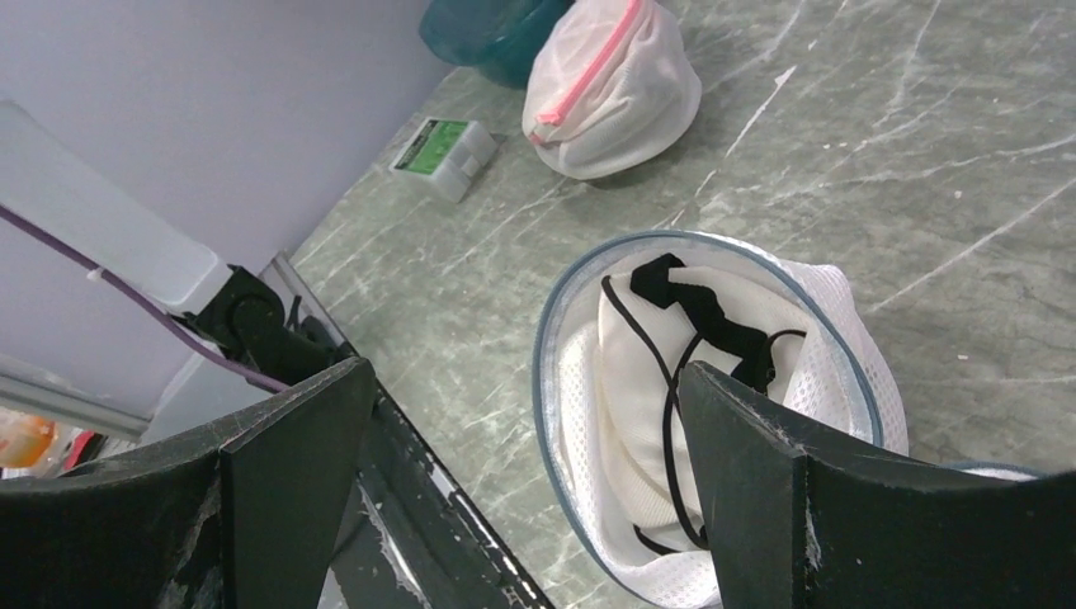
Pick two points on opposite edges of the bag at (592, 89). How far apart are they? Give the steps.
Real span ≈ 14.4 cm
Endpoints: (528, 89), (701, 89)
Span in the image = 701 − 528 = 173 px
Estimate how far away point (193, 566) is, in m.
0.07
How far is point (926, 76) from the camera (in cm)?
38.0
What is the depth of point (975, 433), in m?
0.27
